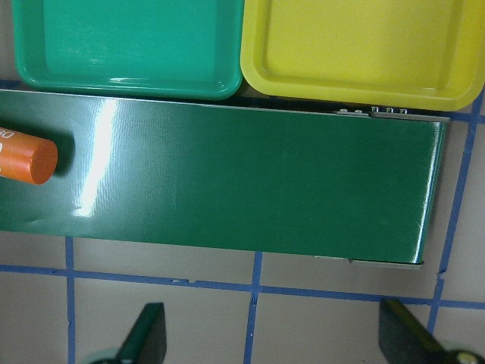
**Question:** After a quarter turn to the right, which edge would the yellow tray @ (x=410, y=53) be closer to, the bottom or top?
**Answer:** bottom

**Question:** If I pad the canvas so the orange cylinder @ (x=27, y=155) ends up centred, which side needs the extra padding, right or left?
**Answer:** left

